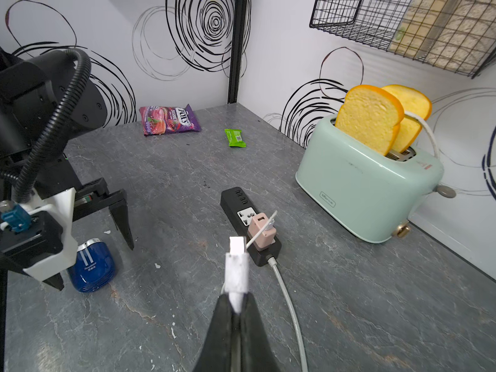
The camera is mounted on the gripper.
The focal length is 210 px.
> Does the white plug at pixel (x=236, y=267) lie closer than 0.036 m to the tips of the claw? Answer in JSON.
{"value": true}
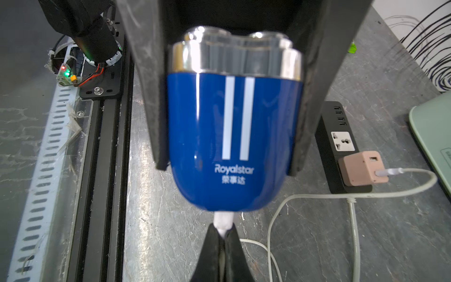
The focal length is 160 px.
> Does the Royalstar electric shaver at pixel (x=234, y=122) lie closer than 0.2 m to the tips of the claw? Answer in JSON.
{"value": true}
